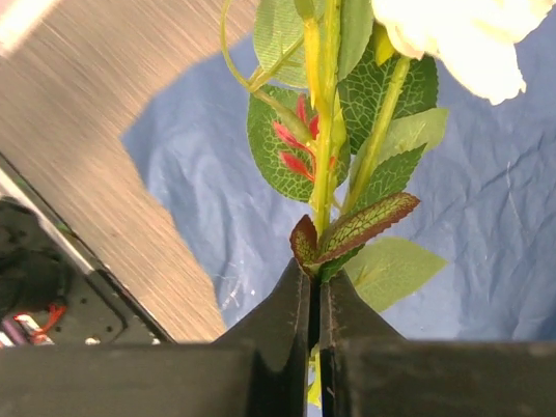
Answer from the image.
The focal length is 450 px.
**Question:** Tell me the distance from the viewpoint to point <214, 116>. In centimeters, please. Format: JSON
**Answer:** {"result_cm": 45.6}

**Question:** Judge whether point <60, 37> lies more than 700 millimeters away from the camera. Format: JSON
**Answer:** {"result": false}

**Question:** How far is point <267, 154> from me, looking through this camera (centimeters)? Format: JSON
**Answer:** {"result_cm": 13.3}

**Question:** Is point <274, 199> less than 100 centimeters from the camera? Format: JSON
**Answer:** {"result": true}

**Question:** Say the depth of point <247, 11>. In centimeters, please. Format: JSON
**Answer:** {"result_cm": 47.0}

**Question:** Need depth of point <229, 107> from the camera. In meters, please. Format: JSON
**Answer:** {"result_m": 0.456}

